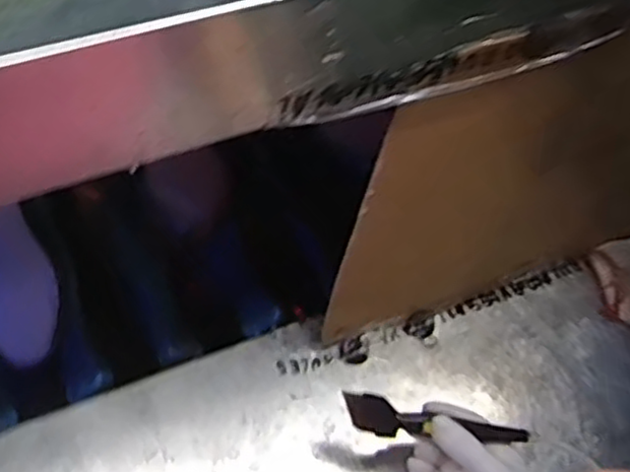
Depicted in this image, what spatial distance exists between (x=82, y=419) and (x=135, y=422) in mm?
46

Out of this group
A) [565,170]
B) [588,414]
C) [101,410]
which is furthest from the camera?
[565,170]

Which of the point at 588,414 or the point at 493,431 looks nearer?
the point at 493,431

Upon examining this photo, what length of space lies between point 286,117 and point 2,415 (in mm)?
420

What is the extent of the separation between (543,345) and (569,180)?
0.797 feet

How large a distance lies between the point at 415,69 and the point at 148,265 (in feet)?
1.265

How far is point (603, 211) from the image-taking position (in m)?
0.912

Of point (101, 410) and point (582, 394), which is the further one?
point (582, 394)

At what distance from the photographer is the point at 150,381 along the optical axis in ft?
2.086

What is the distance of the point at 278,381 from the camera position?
669mm

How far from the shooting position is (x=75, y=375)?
66.6 centimetres

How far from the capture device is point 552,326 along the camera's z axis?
753mm

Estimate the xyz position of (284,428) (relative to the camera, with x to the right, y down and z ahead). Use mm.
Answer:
(-31, 167, 650)

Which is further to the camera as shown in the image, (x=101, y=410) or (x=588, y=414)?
(x=588, y=414)

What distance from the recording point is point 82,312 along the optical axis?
68.4 centimetres

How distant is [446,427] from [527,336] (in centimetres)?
17.7

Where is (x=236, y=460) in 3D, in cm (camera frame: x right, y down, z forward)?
(-7.0, 18.9, 62.4)

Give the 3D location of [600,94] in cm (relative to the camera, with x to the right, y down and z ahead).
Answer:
(28.6, -14.8, 80.1)

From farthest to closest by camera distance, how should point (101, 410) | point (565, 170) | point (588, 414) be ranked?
point (565, 170), point (588, 414), point (101, 410)

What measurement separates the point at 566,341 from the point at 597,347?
2.8cm

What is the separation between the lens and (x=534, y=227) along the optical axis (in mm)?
950

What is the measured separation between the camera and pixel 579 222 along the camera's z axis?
93.1 cm

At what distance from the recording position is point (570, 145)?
2.840 feet
